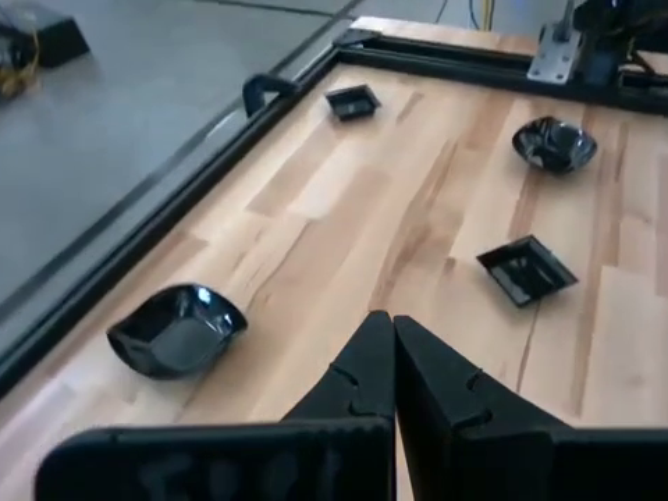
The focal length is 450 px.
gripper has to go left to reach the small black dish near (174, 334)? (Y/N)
Y
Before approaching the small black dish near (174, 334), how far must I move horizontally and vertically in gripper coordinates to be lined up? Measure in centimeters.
16 left, then 13 down
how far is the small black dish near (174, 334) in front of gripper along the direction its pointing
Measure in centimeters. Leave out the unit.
22
